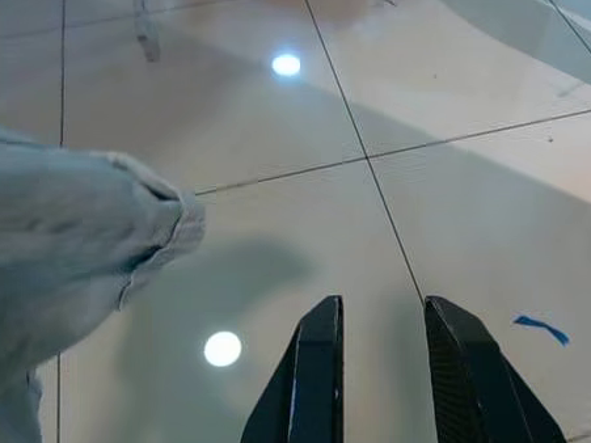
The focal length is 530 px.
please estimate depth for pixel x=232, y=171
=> 41.7 inches
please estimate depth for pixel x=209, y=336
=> 34.5 inches
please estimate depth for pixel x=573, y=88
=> 43.8 inches
